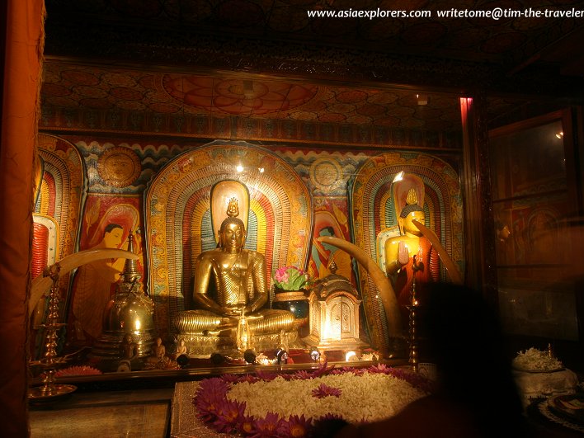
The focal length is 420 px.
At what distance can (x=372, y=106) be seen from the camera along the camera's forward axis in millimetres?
4889

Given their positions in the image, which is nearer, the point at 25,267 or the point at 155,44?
the point at 25,267

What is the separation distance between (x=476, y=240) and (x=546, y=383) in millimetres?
1278

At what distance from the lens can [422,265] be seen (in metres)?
5.31

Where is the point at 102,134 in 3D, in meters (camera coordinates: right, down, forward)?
(-2.25, -1.00, 5.03)

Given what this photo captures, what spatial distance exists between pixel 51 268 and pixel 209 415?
1914mm

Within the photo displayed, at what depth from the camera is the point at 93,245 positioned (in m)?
4.93

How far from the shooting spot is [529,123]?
4.25 m

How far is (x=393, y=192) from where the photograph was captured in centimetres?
564

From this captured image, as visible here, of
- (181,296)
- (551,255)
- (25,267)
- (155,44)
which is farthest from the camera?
(181,296)

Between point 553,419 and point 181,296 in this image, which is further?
point 181,296

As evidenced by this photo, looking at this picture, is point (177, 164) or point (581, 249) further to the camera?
point (177, 164)

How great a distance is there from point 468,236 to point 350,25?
217cm

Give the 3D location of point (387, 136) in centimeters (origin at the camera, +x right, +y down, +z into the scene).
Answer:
(123, -107, 549)

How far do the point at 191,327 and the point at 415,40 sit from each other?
3.73m

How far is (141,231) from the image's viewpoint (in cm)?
523

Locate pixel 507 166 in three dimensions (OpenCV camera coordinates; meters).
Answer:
(2.14, -0.52, 4.22)

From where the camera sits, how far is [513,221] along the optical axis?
13.8ft

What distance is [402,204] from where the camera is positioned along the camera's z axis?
564 centimetres

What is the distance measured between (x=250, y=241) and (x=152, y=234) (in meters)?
1.26

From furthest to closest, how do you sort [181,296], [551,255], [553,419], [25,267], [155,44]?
[181,296]
[551,255]
[155,44]
[553,419]
[25,267]

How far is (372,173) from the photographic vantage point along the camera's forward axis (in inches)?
219

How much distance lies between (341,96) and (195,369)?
10.2 feet
